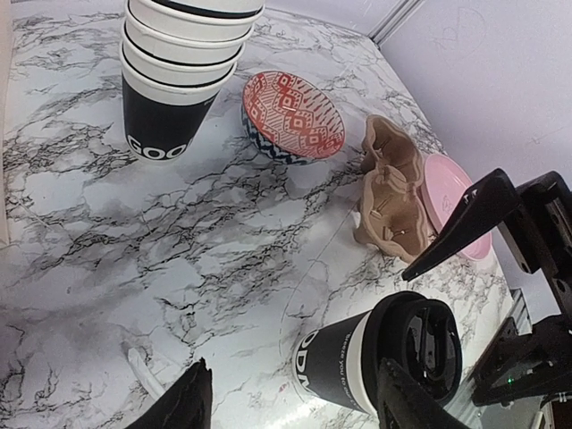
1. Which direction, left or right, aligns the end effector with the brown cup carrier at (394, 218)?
right
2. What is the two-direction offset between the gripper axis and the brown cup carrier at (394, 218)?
13.0 cm right / 6.5 cm down
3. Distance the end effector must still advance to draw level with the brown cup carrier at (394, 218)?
about 27.7 cm
